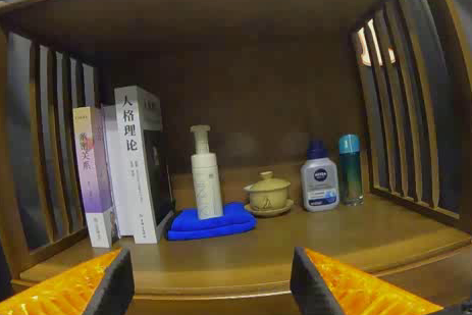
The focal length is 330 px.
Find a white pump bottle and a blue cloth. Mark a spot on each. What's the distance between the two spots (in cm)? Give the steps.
White pump bottle: at (202, 160), depth ≈ 53.5 cm
Blue cloth: at (189, 228), depth ≈ 46.5 cm
Gap in the image plane ≈ 10.9 cm
Depth gap = 53.5 − 46.5 = 7.0 cm
Total distance = √(gap in the image plane² + depth gap²) = √(10.9² + 7.0²) = 13.0 cm
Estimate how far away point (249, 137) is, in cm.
63.8
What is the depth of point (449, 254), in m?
0.261
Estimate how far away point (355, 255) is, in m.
0.322
